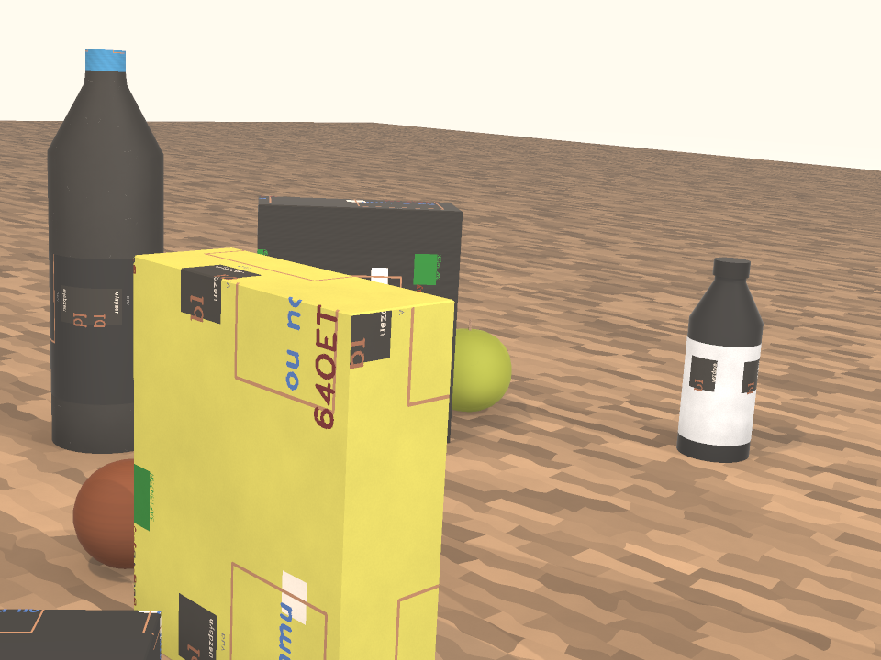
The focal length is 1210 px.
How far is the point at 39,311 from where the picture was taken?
1453mm

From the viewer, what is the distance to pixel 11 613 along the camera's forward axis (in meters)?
0.526

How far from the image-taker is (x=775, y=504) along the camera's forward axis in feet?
3.001

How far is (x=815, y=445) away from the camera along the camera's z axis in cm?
107.1

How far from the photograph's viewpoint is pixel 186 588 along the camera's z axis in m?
0.611

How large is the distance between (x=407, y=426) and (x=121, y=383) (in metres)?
0.473

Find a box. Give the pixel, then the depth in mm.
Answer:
(287, 458), 537 mm

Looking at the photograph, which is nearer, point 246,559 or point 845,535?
point 246,559

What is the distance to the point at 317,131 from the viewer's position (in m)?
5.608

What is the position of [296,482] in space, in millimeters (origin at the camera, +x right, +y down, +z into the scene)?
(-64, 68, 535)

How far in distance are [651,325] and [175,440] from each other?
40.94 inches

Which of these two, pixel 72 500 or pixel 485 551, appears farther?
pixel 72 500

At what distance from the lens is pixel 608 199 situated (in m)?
3.168

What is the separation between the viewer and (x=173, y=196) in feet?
8.893

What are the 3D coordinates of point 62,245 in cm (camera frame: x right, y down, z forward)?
(-28.8, -6.5, 92.0)

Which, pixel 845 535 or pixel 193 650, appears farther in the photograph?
pixel 845 535

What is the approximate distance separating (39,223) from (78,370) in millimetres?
1347

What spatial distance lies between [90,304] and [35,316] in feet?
1.776
